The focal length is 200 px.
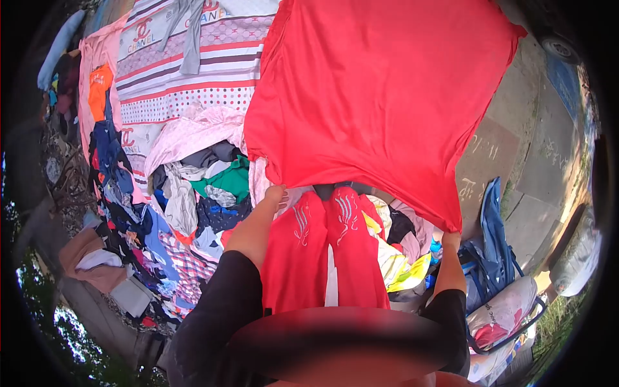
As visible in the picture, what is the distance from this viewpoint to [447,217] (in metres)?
0.652

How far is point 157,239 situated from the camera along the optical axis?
1.466 m

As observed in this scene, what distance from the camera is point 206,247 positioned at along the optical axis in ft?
3.496

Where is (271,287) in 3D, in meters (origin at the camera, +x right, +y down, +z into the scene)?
(-0.127, 0.391, 0.666)

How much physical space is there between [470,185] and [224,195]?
1.401m

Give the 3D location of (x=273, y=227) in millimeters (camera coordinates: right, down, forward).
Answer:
(-144, 197, 879)

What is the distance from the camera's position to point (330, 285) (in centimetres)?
57.3

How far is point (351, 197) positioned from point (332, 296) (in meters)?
0.446

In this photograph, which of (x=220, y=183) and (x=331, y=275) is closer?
(x=331, y=275)

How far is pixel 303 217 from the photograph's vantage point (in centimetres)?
91.4

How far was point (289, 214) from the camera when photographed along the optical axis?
90.5 centimetres

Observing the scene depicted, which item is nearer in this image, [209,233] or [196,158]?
[196,158]

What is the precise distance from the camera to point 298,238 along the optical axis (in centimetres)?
83.6

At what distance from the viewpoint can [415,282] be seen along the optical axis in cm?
106.5

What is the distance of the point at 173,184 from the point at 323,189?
0.811 metres

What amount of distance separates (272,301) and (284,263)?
0.568 ft

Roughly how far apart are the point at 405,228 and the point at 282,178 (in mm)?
776

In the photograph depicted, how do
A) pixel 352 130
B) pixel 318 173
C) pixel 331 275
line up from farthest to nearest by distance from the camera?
1. pixel 352 130
2. pixel 318 173
3. pixel 331 275

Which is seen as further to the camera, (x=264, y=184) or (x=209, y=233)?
(x=209, y=233)

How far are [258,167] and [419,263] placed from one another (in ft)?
3.498

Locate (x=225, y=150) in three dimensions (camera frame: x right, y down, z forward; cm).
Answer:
(-38.7, -15.8, 89.1)

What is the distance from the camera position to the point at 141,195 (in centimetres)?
122.4

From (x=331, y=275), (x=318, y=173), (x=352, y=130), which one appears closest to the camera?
(x=331, y=275)
